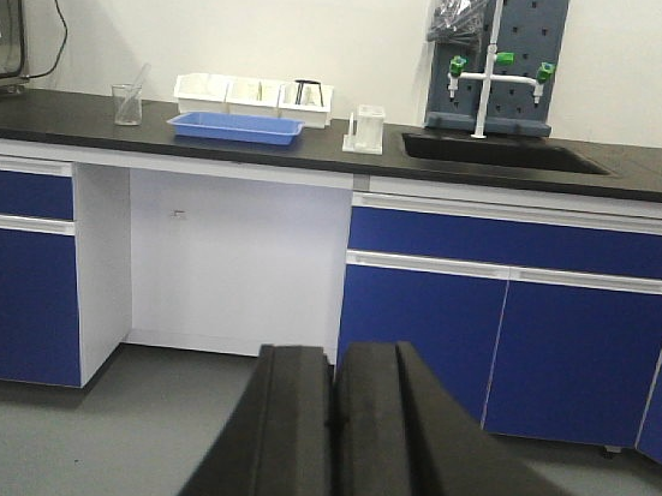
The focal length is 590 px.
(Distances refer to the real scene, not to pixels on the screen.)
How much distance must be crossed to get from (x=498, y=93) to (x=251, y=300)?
1.04m

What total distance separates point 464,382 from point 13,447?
1.13 m

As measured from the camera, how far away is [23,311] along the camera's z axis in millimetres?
1546

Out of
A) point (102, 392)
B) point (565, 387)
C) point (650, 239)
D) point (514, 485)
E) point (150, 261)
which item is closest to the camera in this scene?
point (514, 485)

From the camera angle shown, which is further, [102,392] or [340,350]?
[102,392]

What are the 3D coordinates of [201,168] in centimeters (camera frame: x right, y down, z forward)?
(-30.1, -18.3, 137.2)

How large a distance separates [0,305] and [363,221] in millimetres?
955

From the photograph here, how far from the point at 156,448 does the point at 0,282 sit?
0.58m

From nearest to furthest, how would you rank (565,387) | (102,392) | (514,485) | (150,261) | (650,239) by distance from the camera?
(514,485)
(650,239)
(565,387)
(102,392)
(150,261)

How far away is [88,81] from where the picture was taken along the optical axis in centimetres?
206.8

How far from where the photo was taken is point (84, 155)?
4.551 ft

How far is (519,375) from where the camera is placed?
1.50 meters

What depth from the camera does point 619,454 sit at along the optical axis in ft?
5.32

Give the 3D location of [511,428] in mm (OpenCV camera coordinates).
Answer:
(461, 463, 1550)

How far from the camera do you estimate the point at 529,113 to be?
6.386 feet

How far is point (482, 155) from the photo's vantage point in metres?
1.82

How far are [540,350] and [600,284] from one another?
0.21 metres

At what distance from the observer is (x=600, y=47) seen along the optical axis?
1.91 metres

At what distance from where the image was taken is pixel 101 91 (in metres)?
2.08

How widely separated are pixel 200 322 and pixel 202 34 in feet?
3.15

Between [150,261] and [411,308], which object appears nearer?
[411,308]

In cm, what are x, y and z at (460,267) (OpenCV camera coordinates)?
(30.9, 4.6, 142.3)

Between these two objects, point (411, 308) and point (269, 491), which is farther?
point (411, 308)
